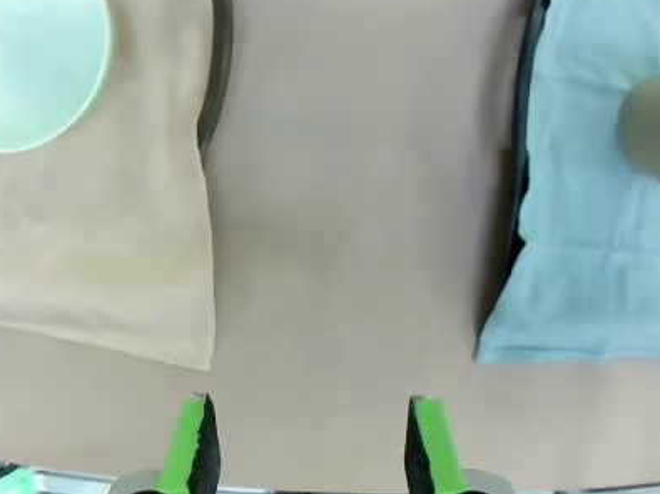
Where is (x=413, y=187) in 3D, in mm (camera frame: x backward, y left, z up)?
(-365, -51, 36)

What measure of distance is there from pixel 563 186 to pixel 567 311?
0.081m

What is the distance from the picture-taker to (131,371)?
15.13 inches

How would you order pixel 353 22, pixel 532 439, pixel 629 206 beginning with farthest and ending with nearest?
pixel 532 439
pixel 629 206
pixel 353 22

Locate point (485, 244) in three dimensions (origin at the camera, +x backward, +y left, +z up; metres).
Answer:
(-0.379, -0.099, 0.002)

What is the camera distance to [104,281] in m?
0.358

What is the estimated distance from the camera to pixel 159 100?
0.333 metres

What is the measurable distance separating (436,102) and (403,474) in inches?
10.40

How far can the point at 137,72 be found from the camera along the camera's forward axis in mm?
329

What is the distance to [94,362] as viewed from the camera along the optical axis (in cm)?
38.1

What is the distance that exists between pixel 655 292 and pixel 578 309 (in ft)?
0.219

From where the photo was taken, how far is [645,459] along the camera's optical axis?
445 millimetres

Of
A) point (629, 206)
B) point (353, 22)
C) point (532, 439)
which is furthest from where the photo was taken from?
point (532, 439)

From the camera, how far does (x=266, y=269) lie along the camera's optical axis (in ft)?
1.220

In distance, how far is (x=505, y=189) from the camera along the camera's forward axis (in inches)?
14.56

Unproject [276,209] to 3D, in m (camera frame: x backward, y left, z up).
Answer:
(-0.362, 0.032, 0.023)

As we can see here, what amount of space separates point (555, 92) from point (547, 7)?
53 millimetres

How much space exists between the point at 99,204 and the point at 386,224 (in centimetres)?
17.6

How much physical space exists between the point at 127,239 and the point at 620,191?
317 millimetres

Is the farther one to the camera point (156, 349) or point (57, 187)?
point (156, 349)

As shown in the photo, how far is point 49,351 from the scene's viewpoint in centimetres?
37.6

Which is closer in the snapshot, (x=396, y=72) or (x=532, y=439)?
(x=396, y=72)
